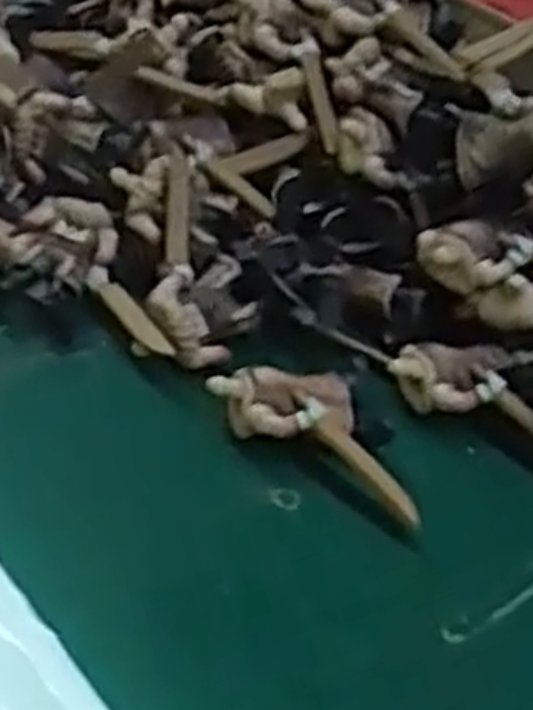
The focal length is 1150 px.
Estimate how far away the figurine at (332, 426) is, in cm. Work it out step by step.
Opposite edges: (206, 388), (412, 500)
Real size ≈ 8.0 cm
Apparent size = √((412 − 206)² + (500 − 388)²) = 234 px
Distance from the camera = focal length × real size / apparent size = 1150 × 8.0 / 234 = 39.3 cm
